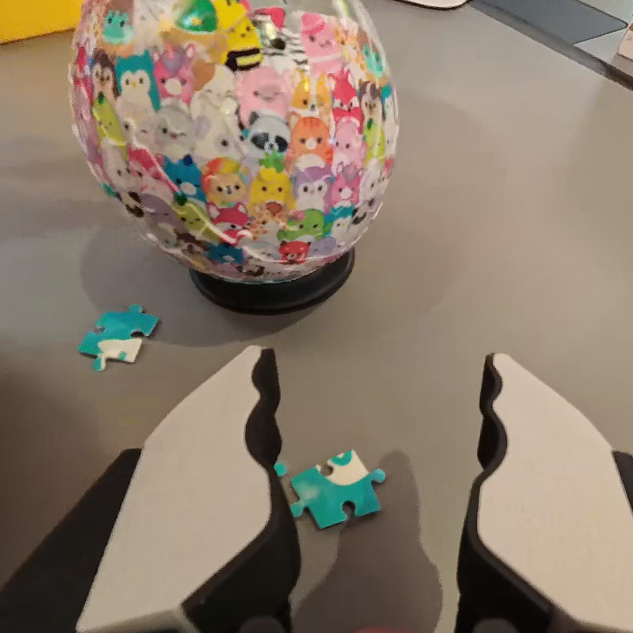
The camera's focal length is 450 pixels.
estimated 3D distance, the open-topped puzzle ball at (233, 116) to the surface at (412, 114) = 250 millimeters
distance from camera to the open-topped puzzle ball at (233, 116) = 158 millimeters
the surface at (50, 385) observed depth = 220 millimeters
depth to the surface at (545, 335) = 218 millimeters
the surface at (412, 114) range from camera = 368 millimeters
